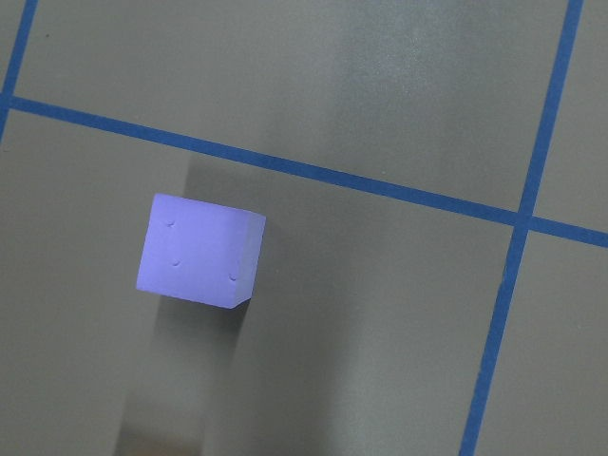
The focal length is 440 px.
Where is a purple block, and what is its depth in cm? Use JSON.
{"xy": [201, 247], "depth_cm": 26.5}
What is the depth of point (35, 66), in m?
0.342
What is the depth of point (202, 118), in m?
0.330
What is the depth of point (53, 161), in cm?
33.8
